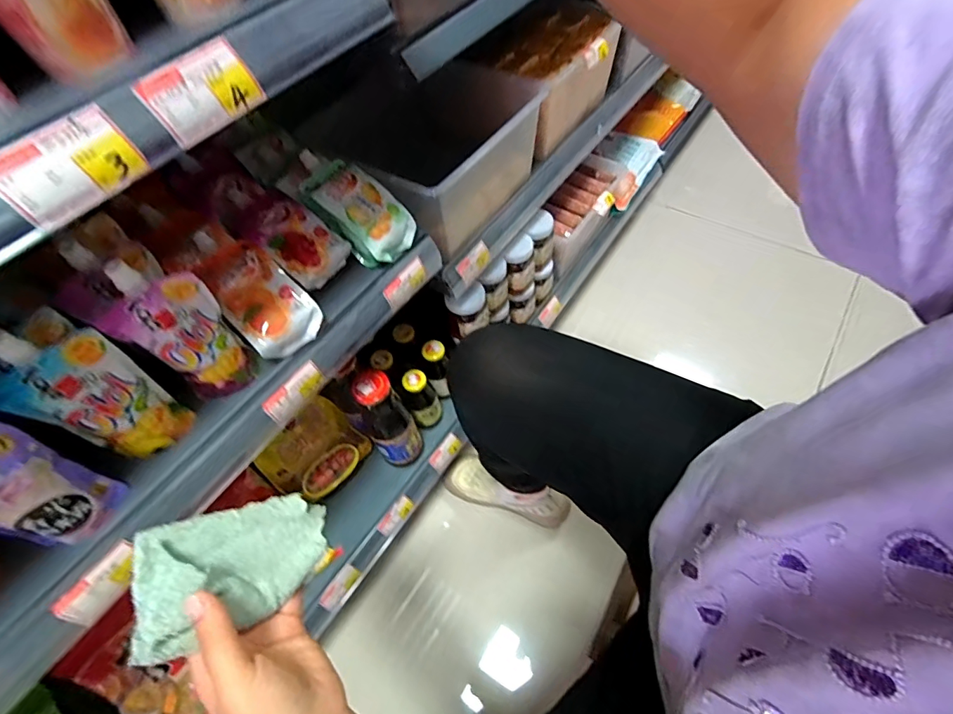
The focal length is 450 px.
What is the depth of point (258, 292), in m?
0.478
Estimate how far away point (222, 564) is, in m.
0.287
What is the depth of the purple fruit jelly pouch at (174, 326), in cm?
41.9
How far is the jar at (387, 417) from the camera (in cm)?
73.8
